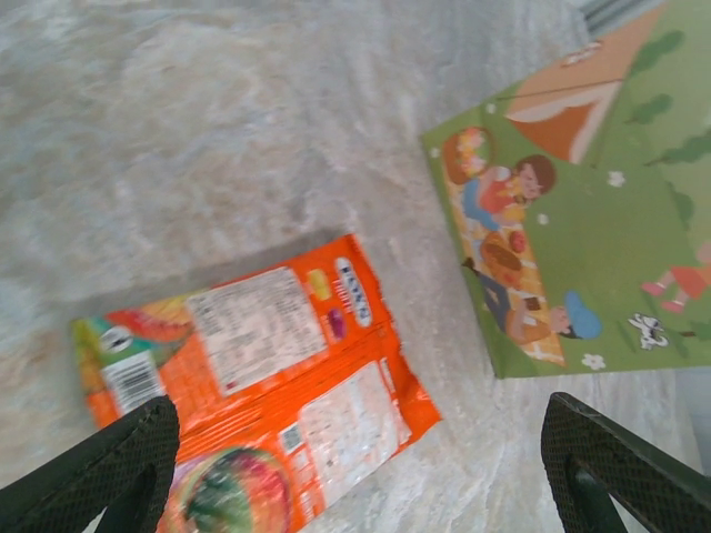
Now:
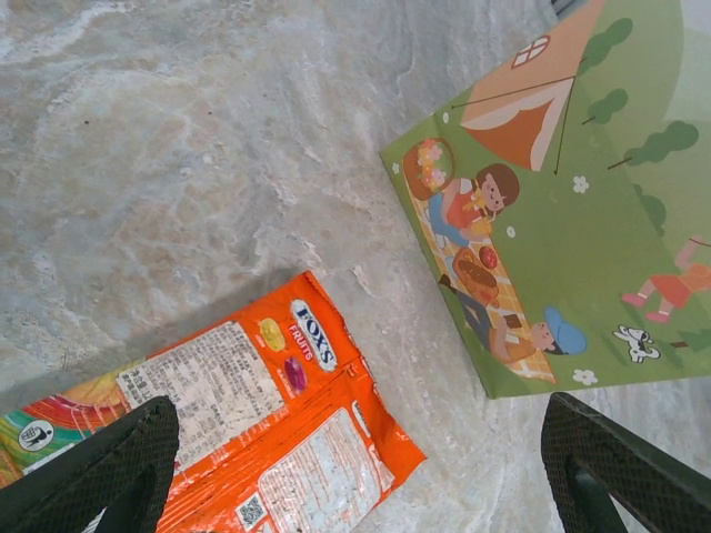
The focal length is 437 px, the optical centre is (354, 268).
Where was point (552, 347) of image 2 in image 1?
[567, 330]
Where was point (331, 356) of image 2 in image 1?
[368, 314]
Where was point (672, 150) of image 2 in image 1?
[707, 153]
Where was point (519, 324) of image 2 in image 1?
[538, 307]
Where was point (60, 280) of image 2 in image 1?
[136, 208]
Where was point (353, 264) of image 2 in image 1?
[389, 236]
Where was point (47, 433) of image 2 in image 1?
[124, 340]
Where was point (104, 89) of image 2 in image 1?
[186, 40]
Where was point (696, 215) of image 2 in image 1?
out of view
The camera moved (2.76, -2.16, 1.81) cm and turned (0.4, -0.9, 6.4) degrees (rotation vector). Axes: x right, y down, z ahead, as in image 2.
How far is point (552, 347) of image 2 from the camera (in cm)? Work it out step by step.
Match in image 1: (567, 330)
Lens distortion: small
Corrected for the turn = (567, 330) rotated by (-0.4, 0.9, -6.4) degrees = (582, 309)
Disparity in y = 309 - 347 = -38 px
Pixels from centre = 309 - 268 = 41 px
Depth = (focal length * move down - pixels from centre * move ahead) / disparity = (437 * (-2.16) - 41 * 1.81) / (-38) = (-943.92 - 74.21) / (-38) = -1018.13 / (-38) = 26.8 cm
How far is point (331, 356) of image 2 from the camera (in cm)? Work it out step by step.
Match in image 1: (368, 314)
Lens distortion: small
Corrected for the turn = (368, 314) rotated by (-0.4, 0.9, -6.4) degrees = (380, 315)
Disparity in x = 380 - 331 = 49 px
Pixels from centre = 380 - 354 = 26 px
Depth = (focal length * move right - pixels from centre * move ahead) / disparity = (437 * 2.76 - 26 * 1.81) / 49 = (1206.12 - 47.06) / 49 = 1159.06 / 49 = 23.7 cm
